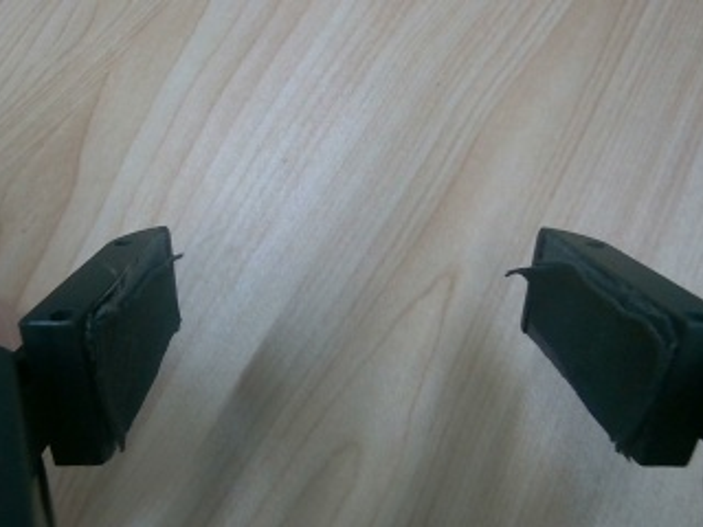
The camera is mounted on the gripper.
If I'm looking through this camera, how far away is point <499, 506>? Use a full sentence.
Point <499, 506> sits 10.7 cm from the camera.
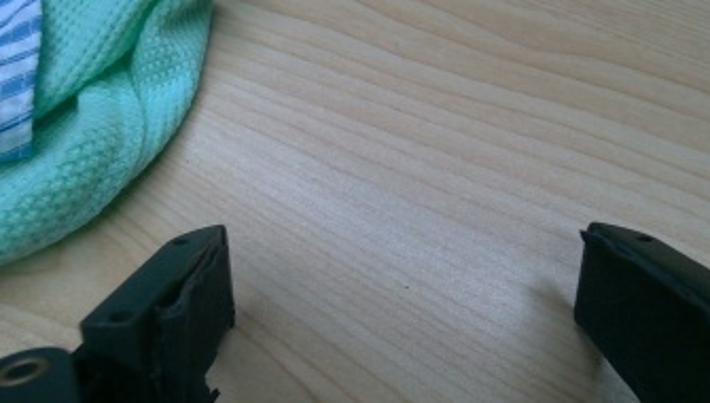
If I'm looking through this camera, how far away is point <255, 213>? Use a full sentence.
Point <255, 213> sits 11.8 cm from the camera.
